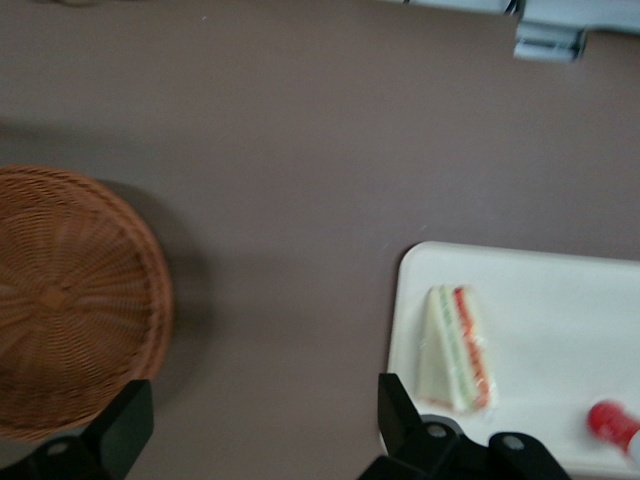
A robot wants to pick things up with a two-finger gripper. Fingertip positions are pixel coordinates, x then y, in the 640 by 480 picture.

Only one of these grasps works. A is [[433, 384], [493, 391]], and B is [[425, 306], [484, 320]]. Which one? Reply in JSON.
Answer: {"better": "A", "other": "slips"}

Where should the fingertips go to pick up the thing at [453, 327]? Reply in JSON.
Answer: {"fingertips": [[430, 376], [500, 385]]}

